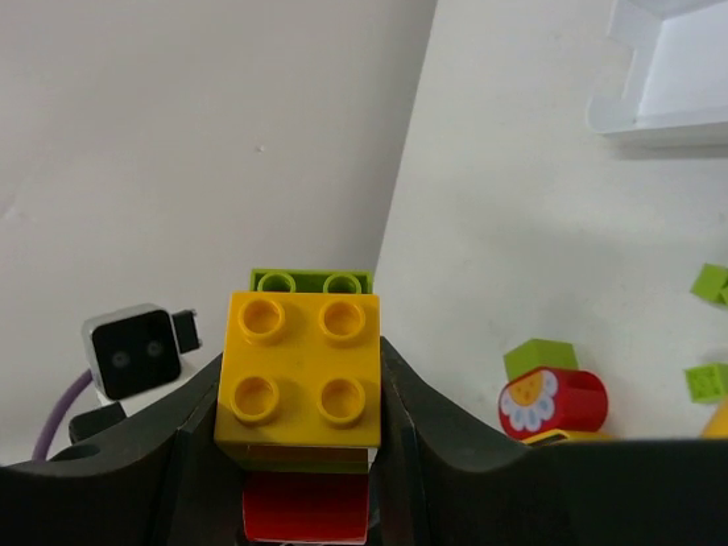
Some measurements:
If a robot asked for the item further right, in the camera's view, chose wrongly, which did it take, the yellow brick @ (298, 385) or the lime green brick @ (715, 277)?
The yellow brick
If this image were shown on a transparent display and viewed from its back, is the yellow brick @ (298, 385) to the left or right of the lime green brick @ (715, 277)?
Right
